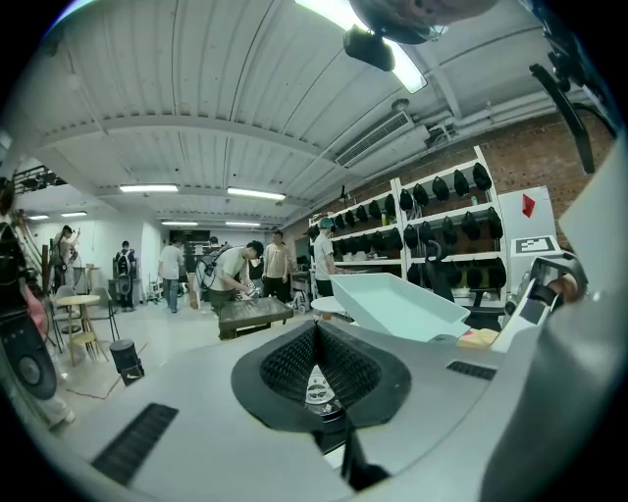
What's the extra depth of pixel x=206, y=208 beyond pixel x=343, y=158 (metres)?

roughly 1.93 m

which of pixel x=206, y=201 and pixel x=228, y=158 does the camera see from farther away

pixel x=206, y=201

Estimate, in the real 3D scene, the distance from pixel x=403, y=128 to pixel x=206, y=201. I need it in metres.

roughly 4.90 m

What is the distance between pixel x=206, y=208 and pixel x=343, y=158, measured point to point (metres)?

roughly 4.45 m

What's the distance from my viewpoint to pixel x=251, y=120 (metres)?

roughly 1.56 m

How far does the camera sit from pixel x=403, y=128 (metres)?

roughly 1.43 m

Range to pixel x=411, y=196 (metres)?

roughly 1.54 m

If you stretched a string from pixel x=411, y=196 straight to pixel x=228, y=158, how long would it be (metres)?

roughly 3.02 m

